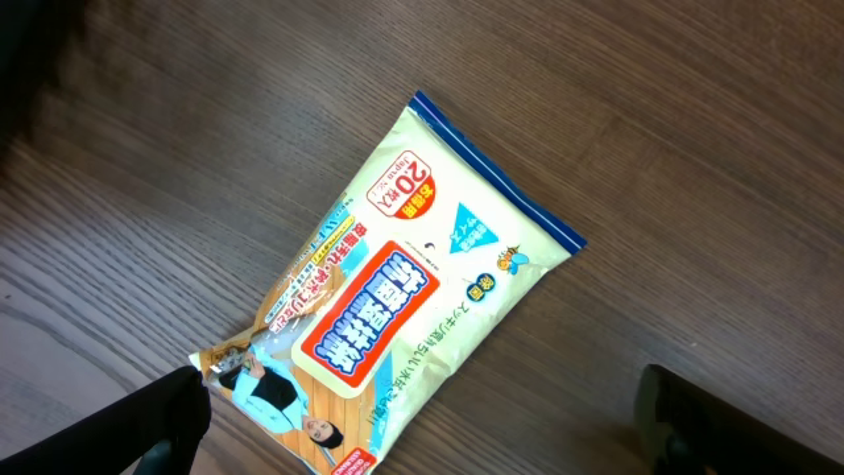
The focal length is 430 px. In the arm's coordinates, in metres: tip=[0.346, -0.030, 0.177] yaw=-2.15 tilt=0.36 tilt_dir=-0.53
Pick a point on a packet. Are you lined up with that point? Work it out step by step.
Packet: at (409, 284)
Going straight down, the gripper lands at: (424, 269)
Gap right in the picture ≈ -0.008 m
Gap up in the picture ≈ -0.009 m
Picture right, in the arm's axes = (cos(yaw), sin(yaw)) = (cos(-2.15), sin(-2.15)) = (-0.547, -0.837)
Picture up, in the arm's axes = (-sin(yaw), cos(yaw)) = (0.837, -0.547)
Move = gap right × picture right + gap up × picture up = -0.008 × (-0.547, -0.837) + (-0.009) × (0.837, -0.547) = (-0.003, 0.012) m
Goal = tip + move = (0.346, -0.030) + (-0.003, 0.012) = (0.343, -0.018) m
Distance to move = √((-0.003)² + 0.012²) = 0.012 m
Lined up (within 0.02 m)? 0.012 < 0.02, so yes
